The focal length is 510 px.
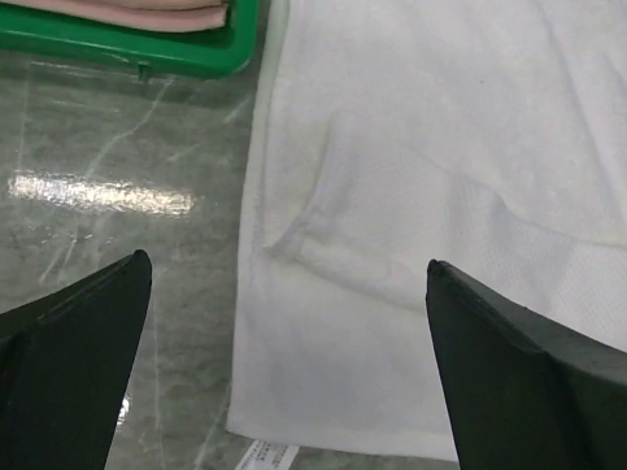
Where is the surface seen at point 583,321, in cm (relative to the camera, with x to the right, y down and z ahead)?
(19.9, 6.3, 37.8)

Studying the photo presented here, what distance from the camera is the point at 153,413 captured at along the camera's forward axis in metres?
0.315

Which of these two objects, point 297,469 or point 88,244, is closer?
point 88,244

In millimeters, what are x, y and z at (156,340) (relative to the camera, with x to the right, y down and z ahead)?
(-97, 65, 316)

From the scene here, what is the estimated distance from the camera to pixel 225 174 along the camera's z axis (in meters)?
0.331

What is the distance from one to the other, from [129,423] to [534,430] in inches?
11.23

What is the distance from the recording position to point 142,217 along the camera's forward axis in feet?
1.040

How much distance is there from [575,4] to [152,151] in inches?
13.65

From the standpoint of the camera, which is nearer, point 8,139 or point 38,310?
point 38,310

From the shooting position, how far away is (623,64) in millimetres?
409

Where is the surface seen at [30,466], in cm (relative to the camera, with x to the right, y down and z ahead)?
(-4.9, 4.0, 8.9)

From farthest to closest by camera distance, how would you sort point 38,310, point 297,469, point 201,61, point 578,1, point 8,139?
point 578,1 > point 297,469 > point 8,139 > point 201,61 > point 38,310

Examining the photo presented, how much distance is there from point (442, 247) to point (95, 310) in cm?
27.8

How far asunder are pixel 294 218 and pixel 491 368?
246mm

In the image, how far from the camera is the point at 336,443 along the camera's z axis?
34.2cm

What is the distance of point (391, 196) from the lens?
0.349 metres

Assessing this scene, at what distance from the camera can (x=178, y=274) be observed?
321 millimetres

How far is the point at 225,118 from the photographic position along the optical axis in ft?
1.089

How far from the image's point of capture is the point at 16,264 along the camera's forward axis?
0.298 meters

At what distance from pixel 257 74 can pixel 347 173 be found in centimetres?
9.1

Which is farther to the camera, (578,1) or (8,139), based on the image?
(578,1)

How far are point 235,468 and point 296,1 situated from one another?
12.17 inches

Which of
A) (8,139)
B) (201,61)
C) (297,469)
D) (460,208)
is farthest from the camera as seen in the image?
(460,208)
